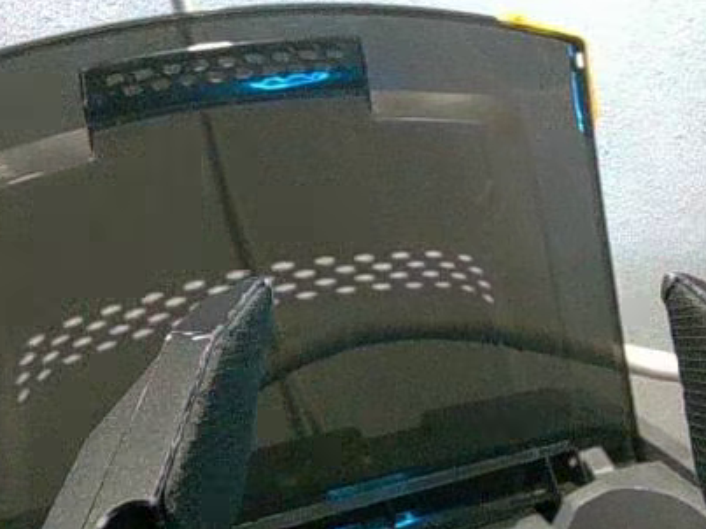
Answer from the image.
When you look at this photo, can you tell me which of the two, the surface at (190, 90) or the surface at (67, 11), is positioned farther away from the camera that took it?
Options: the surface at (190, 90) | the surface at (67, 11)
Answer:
the surface at (67, 11)
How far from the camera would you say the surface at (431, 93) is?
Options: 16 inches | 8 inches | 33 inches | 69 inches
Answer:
16 inches
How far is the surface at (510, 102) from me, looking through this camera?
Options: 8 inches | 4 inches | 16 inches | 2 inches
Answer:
16 inches
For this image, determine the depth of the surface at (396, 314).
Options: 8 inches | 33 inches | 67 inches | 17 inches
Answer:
17 inches
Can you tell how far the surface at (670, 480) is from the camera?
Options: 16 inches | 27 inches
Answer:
16 inches
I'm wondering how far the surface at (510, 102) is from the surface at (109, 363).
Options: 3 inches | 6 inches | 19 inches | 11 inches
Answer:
11 inches
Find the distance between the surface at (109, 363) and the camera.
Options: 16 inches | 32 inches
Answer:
16 inches
